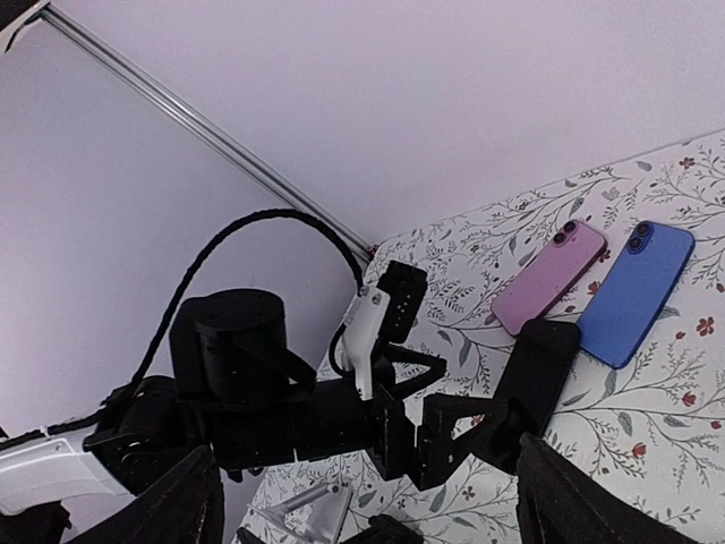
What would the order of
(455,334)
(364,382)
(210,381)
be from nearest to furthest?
(210,381), (364,382), (455,334)

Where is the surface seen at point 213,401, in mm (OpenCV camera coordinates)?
(-92, 81, 215)

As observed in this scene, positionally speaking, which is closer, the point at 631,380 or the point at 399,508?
the point at 631,380

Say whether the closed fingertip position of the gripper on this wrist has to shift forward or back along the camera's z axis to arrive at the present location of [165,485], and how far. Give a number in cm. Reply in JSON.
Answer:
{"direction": "back", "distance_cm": 2.4}

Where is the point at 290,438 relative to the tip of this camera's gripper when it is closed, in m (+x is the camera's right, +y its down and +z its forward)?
(-0.050, 0.058, 0.141)

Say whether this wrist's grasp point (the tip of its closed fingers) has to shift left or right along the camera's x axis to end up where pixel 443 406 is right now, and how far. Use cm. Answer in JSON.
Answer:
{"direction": "right", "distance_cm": 4.7}

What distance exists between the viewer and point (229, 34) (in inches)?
19.29

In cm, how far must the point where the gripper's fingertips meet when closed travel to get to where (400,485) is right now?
34.3

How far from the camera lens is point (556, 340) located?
322 mm

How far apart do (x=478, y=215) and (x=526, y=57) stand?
0.270 m

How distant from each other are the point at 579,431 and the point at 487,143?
371 mm

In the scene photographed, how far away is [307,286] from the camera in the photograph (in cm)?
79.7

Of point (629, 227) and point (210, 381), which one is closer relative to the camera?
point (210, 381)

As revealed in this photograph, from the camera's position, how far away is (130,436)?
0.197 metres

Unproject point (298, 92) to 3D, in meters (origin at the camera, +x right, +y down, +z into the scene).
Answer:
(-0.101, -0.274, 0.548)

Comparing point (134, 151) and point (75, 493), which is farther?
point (134, 151)

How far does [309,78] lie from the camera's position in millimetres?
516

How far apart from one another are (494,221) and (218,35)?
51.5 cm

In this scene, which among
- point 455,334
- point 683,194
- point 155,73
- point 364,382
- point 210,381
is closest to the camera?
point 210,381

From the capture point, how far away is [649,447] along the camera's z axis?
0.682 feet

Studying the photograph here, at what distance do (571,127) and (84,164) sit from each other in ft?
2.601

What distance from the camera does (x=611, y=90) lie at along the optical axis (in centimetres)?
32.6

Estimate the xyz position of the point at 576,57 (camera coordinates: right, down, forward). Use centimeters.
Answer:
(22.1, -22.2, 31.9)

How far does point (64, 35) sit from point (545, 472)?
3.252 ft

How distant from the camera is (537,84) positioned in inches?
14.62

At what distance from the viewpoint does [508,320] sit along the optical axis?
0.399m

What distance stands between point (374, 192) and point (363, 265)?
0.223m
